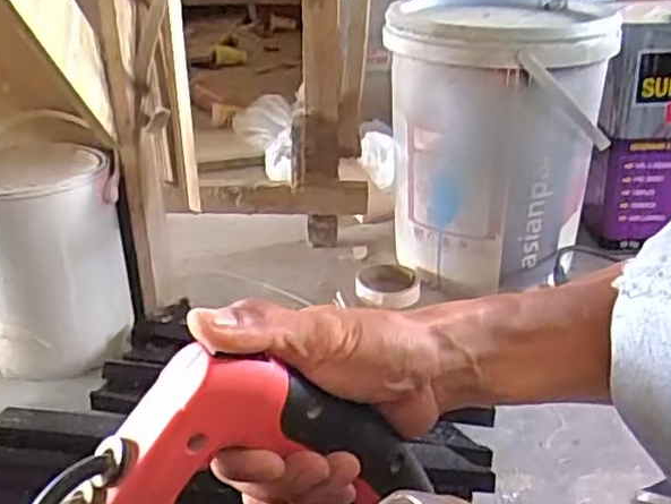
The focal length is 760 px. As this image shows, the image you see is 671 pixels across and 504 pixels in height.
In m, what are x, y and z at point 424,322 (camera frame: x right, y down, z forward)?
(0.043, 0.034, 0.367)

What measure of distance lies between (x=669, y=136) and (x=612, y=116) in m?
0.09

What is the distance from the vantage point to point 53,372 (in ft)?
2.89

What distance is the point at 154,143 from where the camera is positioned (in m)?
0.88

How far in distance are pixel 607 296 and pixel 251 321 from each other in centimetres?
21.7

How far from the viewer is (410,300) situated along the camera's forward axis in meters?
1.01

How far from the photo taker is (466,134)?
3.086ft

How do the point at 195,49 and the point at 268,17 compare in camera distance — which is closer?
the point at 195,49

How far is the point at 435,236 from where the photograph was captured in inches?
40.16

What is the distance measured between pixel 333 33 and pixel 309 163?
18.3 cm

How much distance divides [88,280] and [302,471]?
2.002 ft

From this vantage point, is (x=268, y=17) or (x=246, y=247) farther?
(x=268, y=17)

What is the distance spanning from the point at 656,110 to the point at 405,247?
1.287 feet

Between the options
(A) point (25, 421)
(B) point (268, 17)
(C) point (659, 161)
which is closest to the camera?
(A) point (25, 421)

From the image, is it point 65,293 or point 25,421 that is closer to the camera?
point 25,421

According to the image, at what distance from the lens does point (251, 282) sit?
108.6 cm

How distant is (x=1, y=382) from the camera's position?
2.877 feet

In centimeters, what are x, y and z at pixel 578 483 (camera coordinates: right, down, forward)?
(23.4, 22.3, 72.1)

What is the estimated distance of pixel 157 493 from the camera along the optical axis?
29.7 centimetres

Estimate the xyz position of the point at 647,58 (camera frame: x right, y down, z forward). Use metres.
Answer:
(0.411, -0.255, 0.991)

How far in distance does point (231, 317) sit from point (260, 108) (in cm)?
124.1

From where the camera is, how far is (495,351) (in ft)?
1.27

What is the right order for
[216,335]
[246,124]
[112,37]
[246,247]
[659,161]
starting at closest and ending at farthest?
[216,335] < [112,37] < [659,161] < [246,247] < [246,124]
